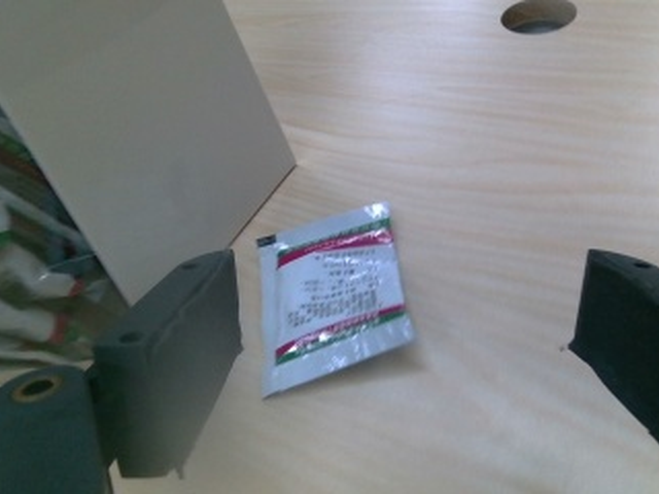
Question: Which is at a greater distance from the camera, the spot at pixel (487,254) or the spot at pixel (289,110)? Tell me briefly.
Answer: The spot at pixel (289,110).

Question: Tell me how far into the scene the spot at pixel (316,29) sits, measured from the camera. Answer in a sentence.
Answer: I'd say 35.3 cm.

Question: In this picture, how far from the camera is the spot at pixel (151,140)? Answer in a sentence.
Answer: I'd estimate 19.2 cm.

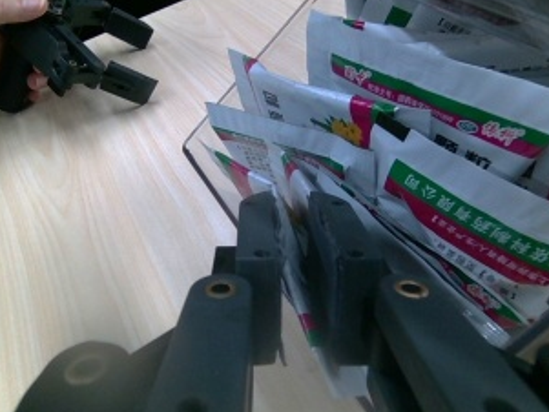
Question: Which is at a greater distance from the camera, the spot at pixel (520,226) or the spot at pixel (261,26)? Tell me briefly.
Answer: The spot at pixel (261,26).

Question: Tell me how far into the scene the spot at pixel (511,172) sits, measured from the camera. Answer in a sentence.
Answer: I'd say 9.8 cm.

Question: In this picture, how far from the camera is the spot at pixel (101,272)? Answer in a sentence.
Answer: I'd estimate 21.9 cm.

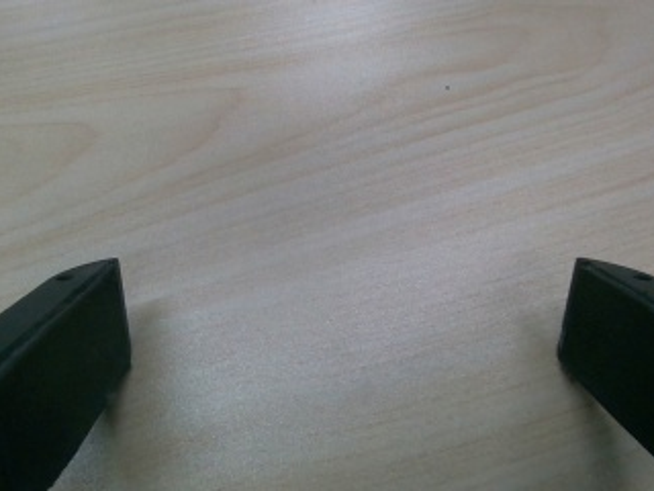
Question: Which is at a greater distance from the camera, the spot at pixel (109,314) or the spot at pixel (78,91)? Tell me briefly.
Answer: The spot at pixel (78,91).

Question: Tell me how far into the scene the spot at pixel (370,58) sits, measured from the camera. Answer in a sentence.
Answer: I'd say 15.7 cm.

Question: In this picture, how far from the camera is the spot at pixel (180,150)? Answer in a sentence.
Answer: I'd estimate 13.7 cm.

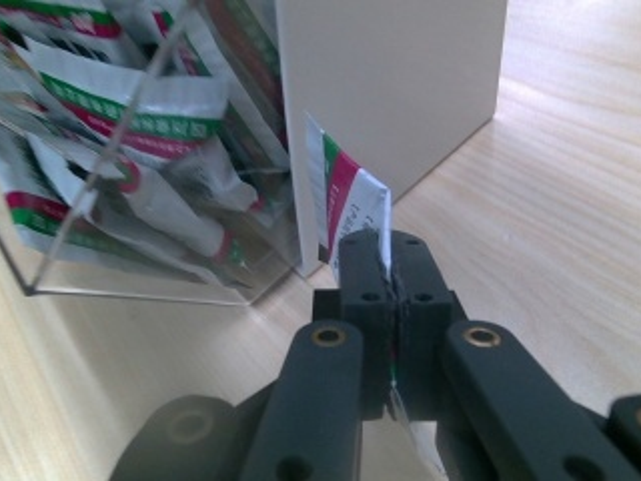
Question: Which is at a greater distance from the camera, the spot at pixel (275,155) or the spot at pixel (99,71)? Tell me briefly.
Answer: The spot at pixel (275,155).

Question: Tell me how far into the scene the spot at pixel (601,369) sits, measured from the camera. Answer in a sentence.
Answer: I'd say 13.5 cm.

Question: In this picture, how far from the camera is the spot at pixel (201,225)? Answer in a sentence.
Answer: I'd estimate 14.2 cm.

